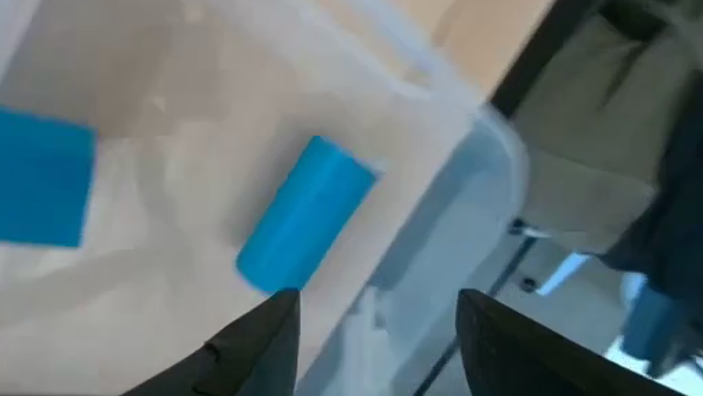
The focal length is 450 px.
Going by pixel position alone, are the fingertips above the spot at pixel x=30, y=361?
Yep
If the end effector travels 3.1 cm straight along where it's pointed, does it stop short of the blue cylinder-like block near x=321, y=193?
Yep
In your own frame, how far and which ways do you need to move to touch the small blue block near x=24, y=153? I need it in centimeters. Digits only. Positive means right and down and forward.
-9.3, -3.6, 1.8
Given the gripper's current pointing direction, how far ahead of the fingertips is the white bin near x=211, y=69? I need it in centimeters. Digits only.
7.8
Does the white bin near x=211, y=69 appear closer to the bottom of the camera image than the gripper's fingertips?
Nope
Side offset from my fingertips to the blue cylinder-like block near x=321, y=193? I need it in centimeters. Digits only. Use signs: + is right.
-1.9
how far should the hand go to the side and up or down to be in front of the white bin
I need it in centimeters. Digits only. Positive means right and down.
-5.9, -5.6
